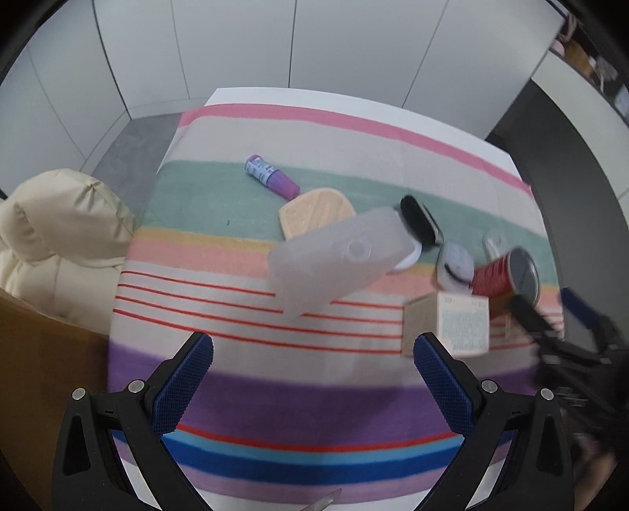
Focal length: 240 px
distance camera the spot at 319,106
Approx. 26.9 centimetres
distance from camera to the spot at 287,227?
Approx. 18.5 centimetres
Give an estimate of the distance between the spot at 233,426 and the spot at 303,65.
Approx. 100.6 centimetres
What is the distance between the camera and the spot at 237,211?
Approx. 20.0 centimetres
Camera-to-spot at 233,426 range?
Approx. 14.2 centimetres
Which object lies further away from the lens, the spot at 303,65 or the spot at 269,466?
The spot at 303,65
